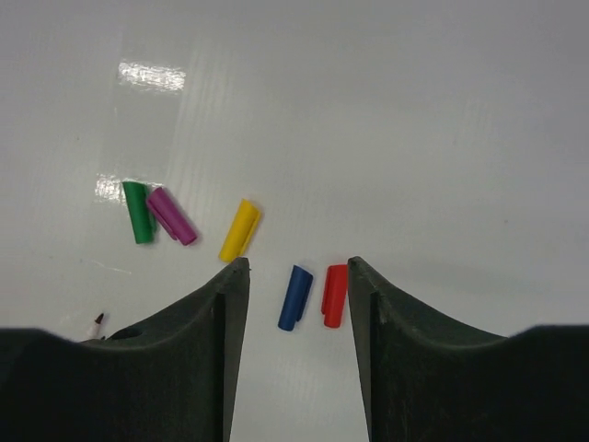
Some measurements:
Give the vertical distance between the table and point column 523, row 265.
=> 0.000 m.
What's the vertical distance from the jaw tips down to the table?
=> 0.088 m.
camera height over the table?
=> 0.237 m.
